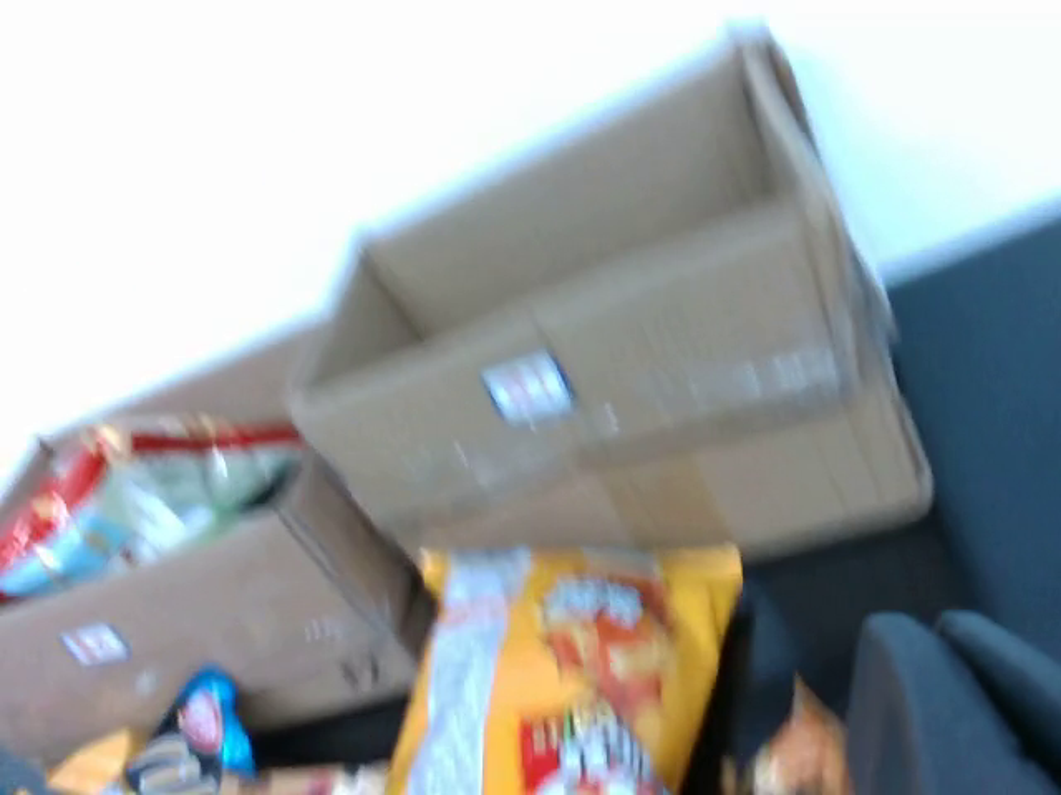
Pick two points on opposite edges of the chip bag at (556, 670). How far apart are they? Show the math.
True size: about 14.8 cm
Opposite edges: (421, 670), (717, 670)
Apparent size = 717 - 421 = 296 px
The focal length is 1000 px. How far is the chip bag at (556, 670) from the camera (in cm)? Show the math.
Depth = focal length * true size / apparent size = 1000 * 14.8 / 296 = 50.0 cm
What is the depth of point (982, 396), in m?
0.561
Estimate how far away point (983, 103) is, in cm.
61.8
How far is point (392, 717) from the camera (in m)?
0.611
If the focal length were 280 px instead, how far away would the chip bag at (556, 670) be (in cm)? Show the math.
Depth = focal length * true size / apparent size = 280 * 14.8 / 296 = 14.0 cm
